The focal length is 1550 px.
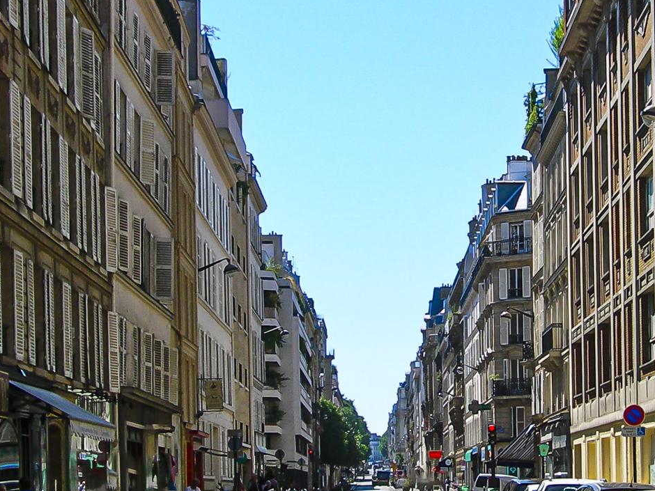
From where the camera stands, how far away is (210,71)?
71.2 metres

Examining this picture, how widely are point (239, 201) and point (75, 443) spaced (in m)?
46.1

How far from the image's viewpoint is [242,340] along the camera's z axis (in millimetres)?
77611

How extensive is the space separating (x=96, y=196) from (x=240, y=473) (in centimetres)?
2057

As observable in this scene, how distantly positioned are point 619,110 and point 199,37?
2593cm

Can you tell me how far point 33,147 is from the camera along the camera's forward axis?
30668mm

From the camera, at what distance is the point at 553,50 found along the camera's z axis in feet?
203

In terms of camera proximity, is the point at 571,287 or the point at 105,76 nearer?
the point at 105,76

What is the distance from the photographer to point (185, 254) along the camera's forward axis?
55.3 metres

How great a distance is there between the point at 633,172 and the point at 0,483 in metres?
23.6

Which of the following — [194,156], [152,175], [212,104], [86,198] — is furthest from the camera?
[212,104]

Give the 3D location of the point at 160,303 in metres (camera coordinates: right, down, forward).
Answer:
(-5.23, 1.81, 48.86)

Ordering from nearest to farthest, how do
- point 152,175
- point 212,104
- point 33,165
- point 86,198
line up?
point 33,165 < point 86,198 < point 152,175 < point 212,104

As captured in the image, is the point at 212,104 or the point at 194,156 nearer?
the point at 194,156

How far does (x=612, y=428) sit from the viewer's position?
4952 cm

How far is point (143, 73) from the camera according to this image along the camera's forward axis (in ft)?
153

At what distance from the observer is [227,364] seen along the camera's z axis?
226 feet

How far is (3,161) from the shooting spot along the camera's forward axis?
27896 mm

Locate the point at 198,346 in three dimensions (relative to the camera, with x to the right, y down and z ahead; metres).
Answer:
(-4.79, 3.77, 58.18)

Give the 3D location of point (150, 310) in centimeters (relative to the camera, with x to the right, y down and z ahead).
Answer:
(-529, 195, 4655)

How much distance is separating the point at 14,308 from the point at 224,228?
4187 cm

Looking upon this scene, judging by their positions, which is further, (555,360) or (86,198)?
(555,360)

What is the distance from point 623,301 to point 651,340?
189 inches
